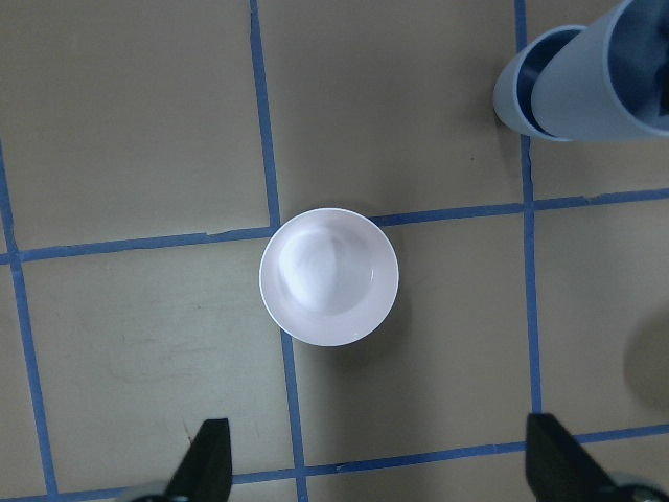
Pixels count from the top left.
Can you tell how far point column 481, row 459 is from the camera?
Answer: approx. 0.485 m
How far back from the lens is point column 617, row 201?
Answer: approx. 0.463 m
Judge whether point column 118, row 19 lies more than 0.2 m away from the camera.
Answer: yes
Does point column 560, row 186 sit beyond the 0.6 m mark from the camera?
Answer: no
Report the depth value at point column 303, row 377.
Answer: approx. 0.468 m
If you measured straight from point column 356, row 475 to point column 617, row 201 with a ruler, what would you get?
Answer: approx. 0.367 m
Based on this photo, what's the distance between point column 303, row 377 and point column 300, row 95?
Answer: approx. 0.264 m
